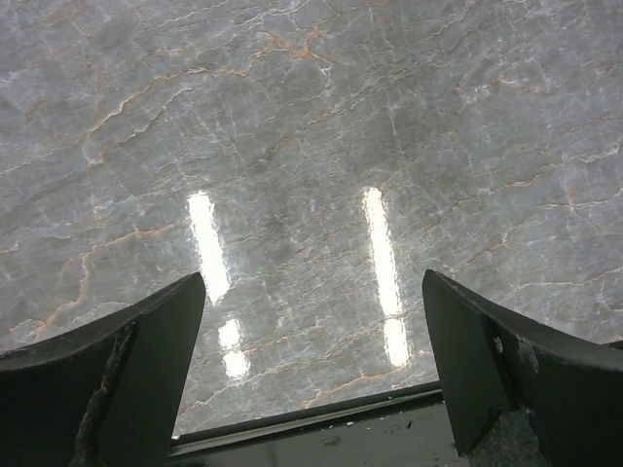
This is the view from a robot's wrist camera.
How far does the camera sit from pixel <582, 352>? Somewhere near 71 mm.
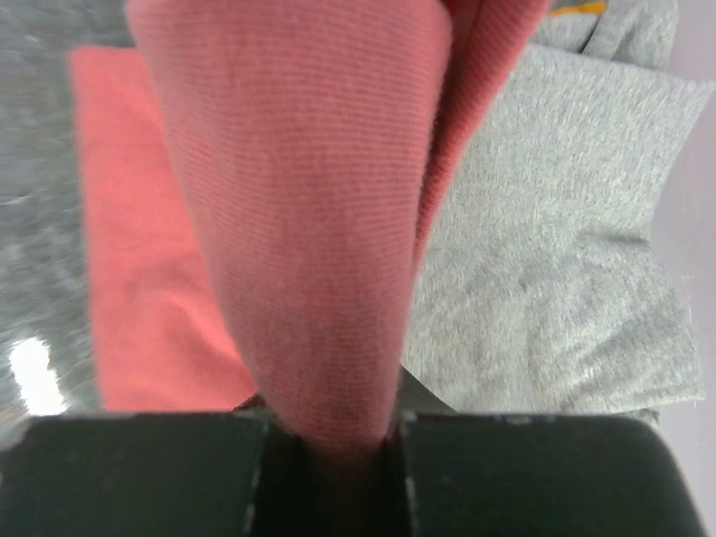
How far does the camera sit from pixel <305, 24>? Somewhere near 56 mm.
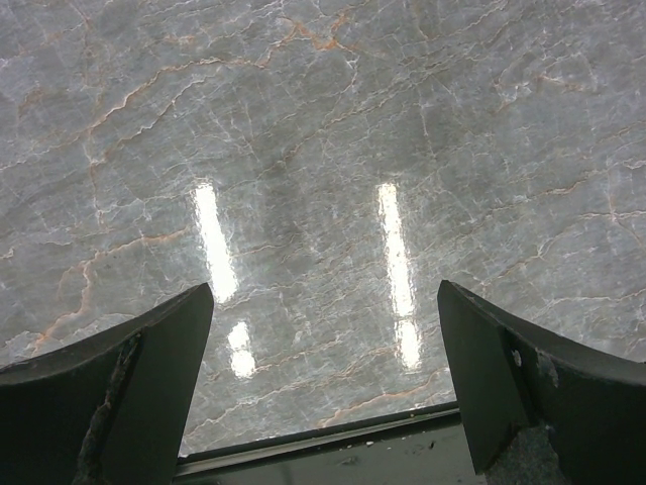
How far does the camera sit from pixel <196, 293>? Somewhere near 134 mm.
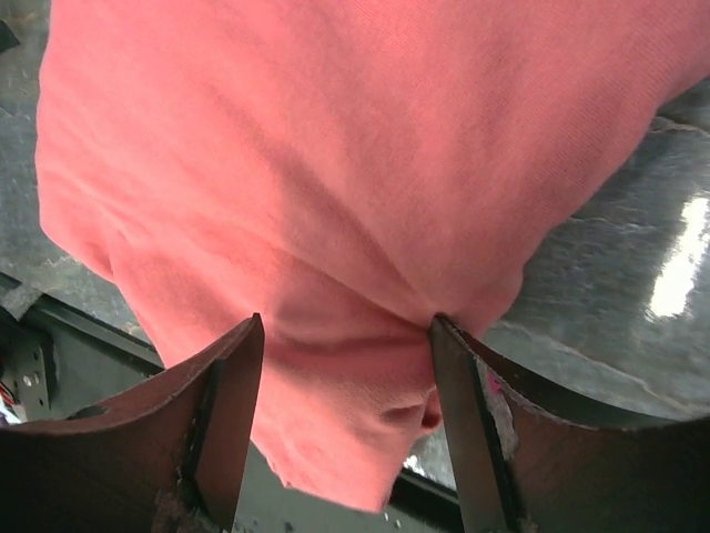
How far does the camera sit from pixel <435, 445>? Somewhere near 172 mm.
